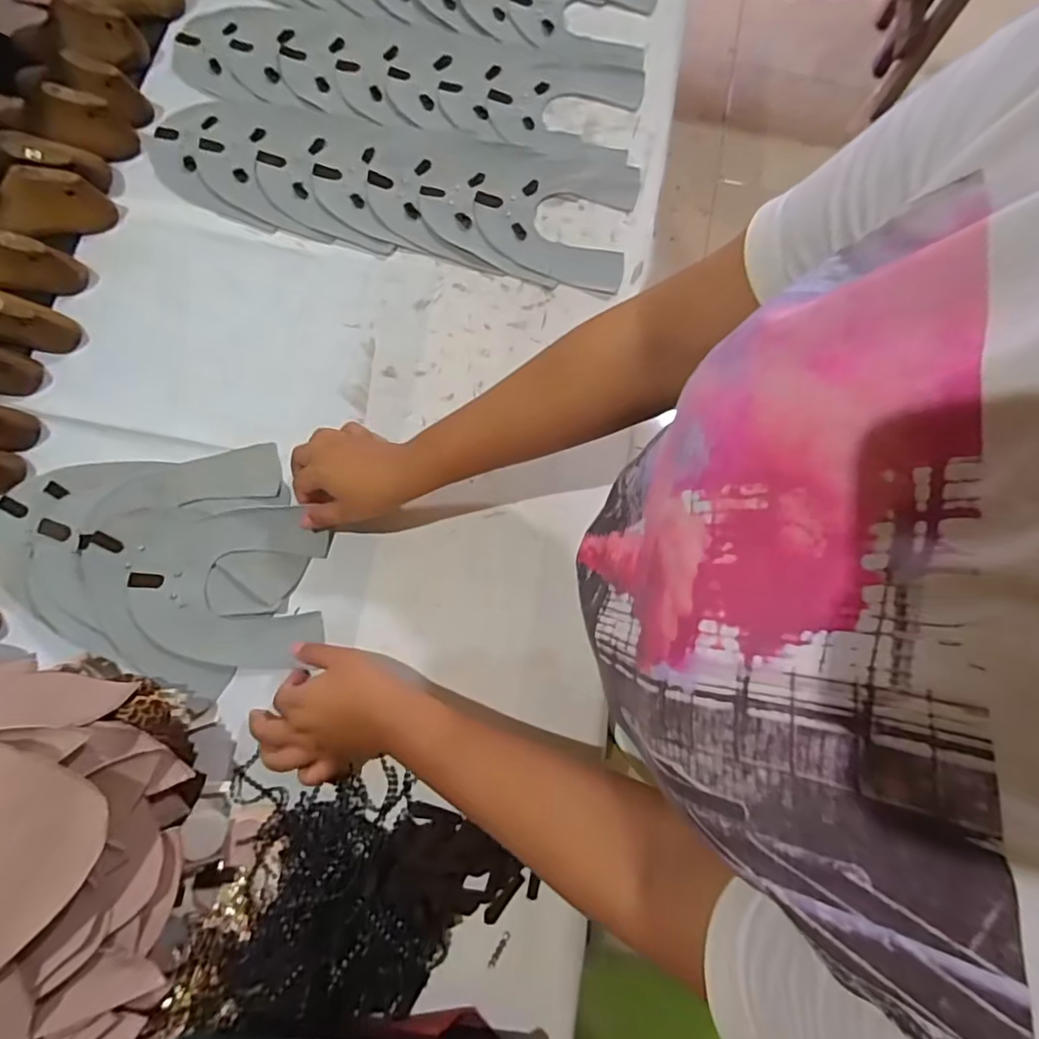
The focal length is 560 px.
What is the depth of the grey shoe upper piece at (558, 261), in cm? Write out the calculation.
Endpoints: (473, 200), (636, 200)
Real span ≈ 17.0 cm
Apparent span = 636 − 473 = 163 px
Depth = focal length × real span / apparent span = 560 × 17.0 / 163 = 58.4 cm
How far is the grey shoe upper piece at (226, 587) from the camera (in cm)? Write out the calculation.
Endpoints: (98, 534), (327, 534)
Real span ≈ 20.0 cm
Apparent span = 327 − 98 = 229 px
Depth = focal length × real span / apparent span = 560 × 20.0 / 229 = 48.9 cm
